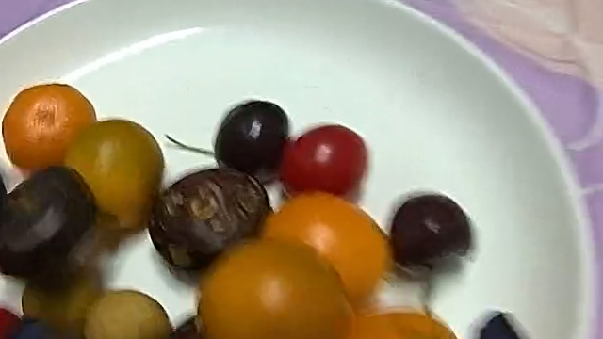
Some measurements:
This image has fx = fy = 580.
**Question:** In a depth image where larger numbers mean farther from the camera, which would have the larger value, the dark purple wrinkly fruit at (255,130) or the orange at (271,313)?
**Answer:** the dark purple wrinkly fruit

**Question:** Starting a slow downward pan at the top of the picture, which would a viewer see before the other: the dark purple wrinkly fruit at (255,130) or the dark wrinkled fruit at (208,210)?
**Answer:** the dark purple wrinkly fruit

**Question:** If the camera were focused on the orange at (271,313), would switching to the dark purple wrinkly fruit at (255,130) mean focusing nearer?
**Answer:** no

